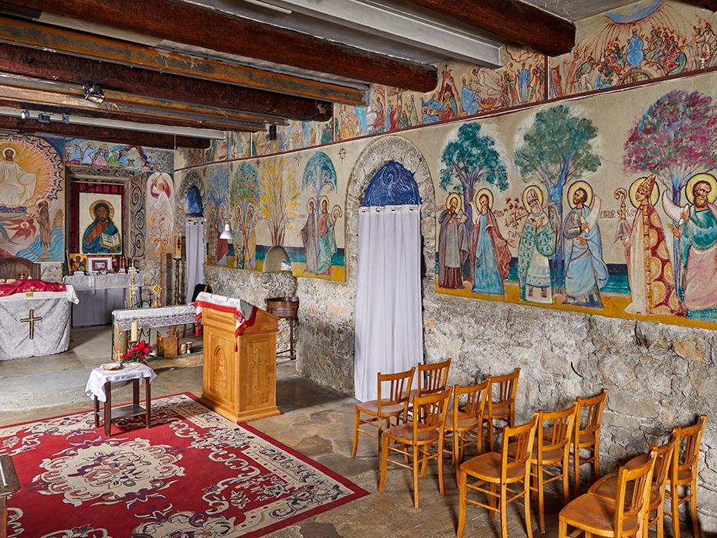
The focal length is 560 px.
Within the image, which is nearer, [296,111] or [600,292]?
[600,292]

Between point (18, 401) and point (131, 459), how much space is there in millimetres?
2830

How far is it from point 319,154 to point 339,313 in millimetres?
2310

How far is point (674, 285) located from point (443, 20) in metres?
2.92

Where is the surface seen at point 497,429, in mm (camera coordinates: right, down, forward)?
(1366, 1578, 5451)

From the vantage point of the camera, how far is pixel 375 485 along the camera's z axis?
4.78m

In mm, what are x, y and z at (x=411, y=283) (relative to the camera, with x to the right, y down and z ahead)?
(619, 167, 6477)

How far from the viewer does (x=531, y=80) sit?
515 centimetres

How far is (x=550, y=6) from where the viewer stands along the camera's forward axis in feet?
14.9

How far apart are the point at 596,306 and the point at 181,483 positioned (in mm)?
3873

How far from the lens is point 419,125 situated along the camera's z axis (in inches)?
250

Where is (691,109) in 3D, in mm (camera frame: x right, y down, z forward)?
(2475, -1184, 4081)

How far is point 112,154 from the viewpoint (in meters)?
11.8

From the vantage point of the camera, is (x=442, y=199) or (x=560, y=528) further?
(x=442, y=199)

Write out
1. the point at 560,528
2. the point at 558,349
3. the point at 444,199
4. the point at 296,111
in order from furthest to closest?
the point at 296,111 → the point at 444,199 → the point at 558,349 → the point at 560,528

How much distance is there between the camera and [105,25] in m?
4.42

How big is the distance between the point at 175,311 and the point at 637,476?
7.96 m

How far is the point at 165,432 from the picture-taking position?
6.08 meters

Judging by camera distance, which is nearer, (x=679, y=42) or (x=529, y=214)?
(x=679, y=42)

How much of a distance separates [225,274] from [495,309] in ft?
20.8

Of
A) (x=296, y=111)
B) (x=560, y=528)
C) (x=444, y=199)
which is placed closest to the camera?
(x=560, y=528)

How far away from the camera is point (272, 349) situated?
21.6 ft

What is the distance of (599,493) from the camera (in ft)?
11.8
